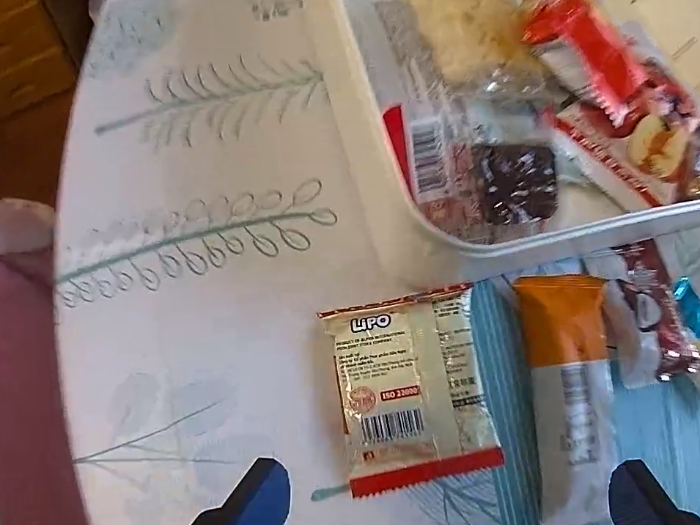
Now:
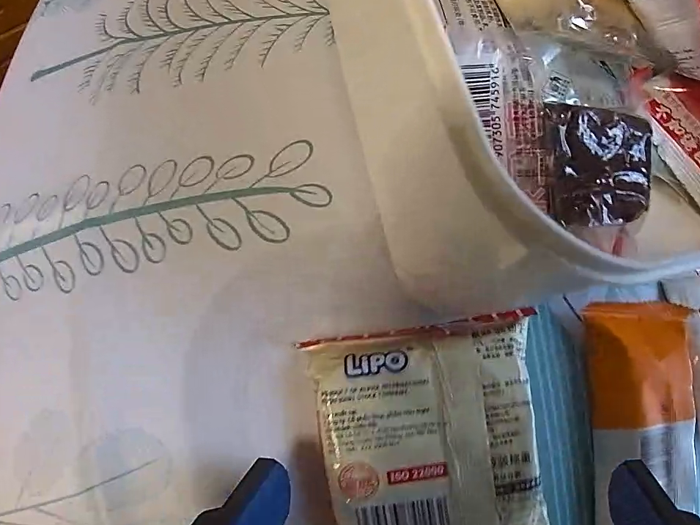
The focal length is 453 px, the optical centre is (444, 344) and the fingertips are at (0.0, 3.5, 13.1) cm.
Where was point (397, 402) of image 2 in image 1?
[385, 346]
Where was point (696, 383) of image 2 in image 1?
[612, 333]
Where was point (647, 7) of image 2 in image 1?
[551, 59]
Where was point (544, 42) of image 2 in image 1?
[473, 98]
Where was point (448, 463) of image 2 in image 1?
[420, 386]
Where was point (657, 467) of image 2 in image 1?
[577, 393]
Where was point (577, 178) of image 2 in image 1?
[500, 193]
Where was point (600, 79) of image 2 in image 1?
[522, 115]
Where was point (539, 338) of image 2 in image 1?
[484, 303]
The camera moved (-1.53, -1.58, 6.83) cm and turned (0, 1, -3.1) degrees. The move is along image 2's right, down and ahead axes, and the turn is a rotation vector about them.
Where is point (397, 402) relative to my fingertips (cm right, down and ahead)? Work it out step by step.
In image 1: (385, 346)
Lens distortion: small
Corrected for the turn = (385, 346) rotated by (0, -1, 3.1) degrees = (377, 343)
Shift in y = 343 − 402 = -59 px
Pixels from centre = 343 − 344 = -1 px
Depth = (focal length × move down − pixels from centre × move ahead) ÷ shift = (453 × (-1.58) − (-1) × 6.83) ÷ (-59) = (-715.74 − (-6.83)) ÷ (-59) = -708.91 ÷ (-59) = 12.0 cm
Right of the camera = (x − centre x) × depth ÷ focal length = (397 − 444) × 12.0 ÷ 453 = -1.2 cm
Down from the camera = (y − centre y) × depth ÷ focal length = (402 − 344) × 12.0 ÷ 453 = 1.5 cm
Offset = (right, down, depth) − fingertips = (-1.2, 1.5, 12.0) − (0.0, 3.5, 13.1) = (-1.2, -2.0, -1.1) cm
Between the fingers? no
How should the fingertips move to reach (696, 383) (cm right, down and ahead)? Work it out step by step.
In image 1: (612, 333)
Lens distortion: too large to triangulate
Estimated depth ≈ 15.9 cm
Right of the camera ≈ 10.0 cm
Down from the camera ≈ 1.5 cm
Offset = (right, down, depth) − fingertips = (10.0, 1.5, 15.9) − (0.0, 3.5, 13.1) = (10.0, -2.0, 2.8) cm
Between the fingers? no
